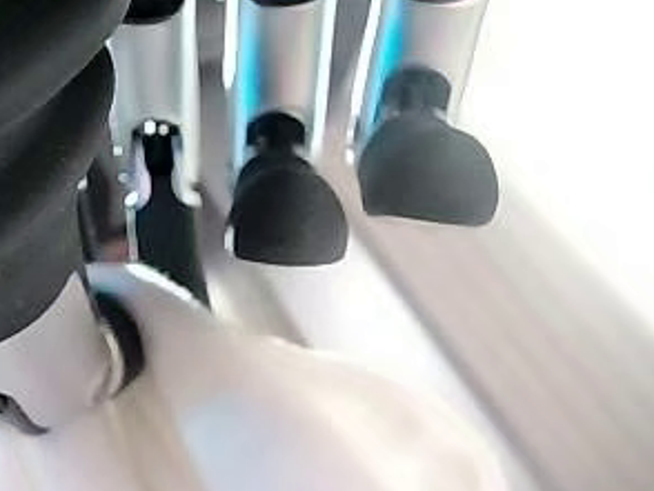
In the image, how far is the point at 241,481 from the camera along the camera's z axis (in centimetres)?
9.5

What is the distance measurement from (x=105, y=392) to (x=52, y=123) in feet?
0.147

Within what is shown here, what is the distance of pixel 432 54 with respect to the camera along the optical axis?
154 millimetres

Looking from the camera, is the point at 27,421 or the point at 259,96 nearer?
the point at 27,421

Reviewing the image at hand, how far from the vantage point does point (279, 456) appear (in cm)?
9.7

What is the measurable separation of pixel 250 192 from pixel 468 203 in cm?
4.2

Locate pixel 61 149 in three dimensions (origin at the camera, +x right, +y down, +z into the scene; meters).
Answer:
(-0.028, -0.010, 0.072)

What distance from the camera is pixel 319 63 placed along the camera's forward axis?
0.158 meters

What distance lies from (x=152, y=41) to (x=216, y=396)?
0.071 meters

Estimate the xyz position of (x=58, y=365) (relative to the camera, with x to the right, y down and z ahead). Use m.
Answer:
(-0.037, 0.016, 0.091)

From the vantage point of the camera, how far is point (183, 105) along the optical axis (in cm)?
15.0

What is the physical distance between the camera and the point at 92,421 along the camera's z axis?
9.8 centimetres

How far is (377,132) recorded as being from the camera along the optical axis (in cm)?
16.2

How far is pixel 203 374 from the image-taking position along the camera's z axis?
10.2 centimetres

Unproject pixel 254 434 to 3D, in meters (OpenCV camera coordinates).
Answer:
(-0.010, 0.027, 0.098)

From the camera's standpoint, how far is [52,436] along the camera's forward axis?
0.318 ft

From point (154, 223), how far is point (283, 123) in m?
0.036

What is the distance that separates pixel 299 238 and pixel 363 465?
2.30 inches

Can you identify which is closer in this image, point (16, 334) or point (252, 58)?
point (16, 334)

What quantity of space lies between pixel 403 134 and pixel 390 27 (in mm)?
21
